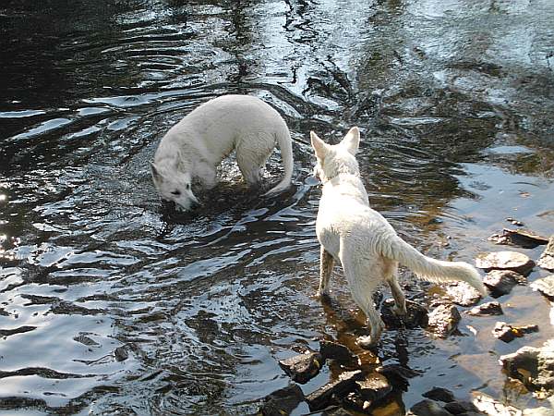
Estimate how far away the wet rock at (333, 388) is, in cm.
473.0
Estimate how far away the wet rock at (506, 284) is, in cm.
589.8
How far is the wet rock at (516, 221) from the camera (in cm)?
694.9
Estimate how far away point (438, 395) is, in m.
4.715
